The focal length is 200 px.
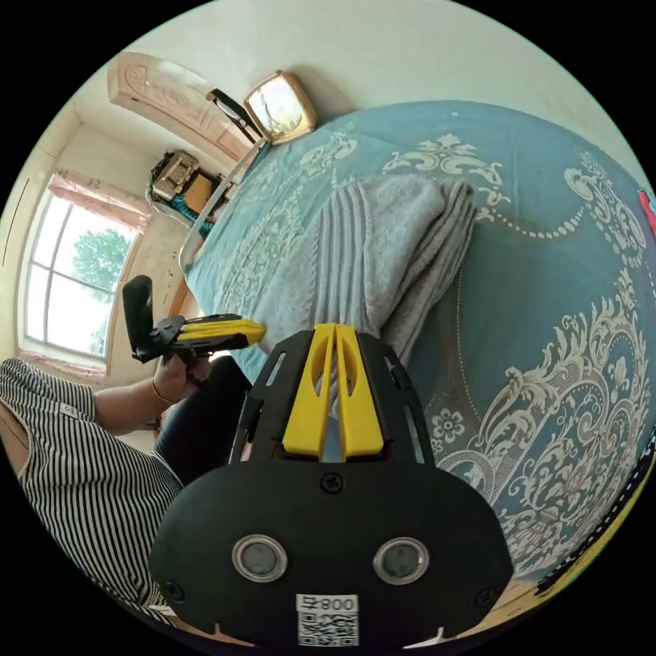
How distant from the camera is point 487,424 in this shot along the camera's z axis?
155 mm

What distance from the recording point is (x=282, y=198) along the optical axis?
521 mm

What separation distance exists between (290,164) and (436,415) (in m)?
0.86

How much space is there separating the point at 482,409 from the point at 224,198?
2.59 meters

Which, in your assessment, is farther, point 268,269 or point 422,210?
point 268,269

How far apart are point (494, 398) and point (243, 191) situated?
1126mm

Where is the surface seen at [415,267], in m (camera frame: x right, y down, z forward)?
(0.089, -0.062, 0.181)

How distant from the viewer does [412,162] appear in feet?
0.96

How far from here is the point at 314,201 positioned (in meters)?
0.42

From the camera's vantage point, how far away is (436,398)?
0.20 metres

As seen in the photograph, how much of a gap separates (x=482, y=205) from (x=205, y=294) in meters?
0.82

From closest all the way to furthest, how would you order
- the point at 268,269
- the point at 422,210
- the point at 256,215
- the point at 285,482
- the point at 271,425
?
the point at 285,482
the point at 271,425
the point at 422,210
the point at 268,269
the point at 256,215

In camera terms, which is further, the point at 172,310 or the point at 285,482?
the point at 172,310

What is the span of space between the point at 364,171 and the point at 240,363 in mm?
518

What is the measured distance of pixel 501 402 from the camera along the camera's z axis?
0.500 feet

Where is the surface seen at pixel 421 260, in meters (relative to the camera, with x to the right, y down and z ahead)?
(0.095, -0.069, 0.179)

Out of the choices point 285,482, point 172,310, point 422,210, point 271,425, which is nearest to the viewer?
point 285,482

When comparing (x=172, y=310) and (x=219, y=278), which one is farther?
(x=172, y=310)

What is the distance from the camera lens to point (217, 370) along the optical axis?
0.47 metres

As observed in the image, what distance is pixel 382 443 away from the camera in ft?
0.19

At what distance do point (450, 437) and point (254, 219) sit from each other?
759mm

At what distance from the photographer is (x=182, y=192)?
1469 mm

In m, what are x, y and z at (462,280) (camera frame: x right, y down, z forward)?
(0.171, -0.061, 0.209)
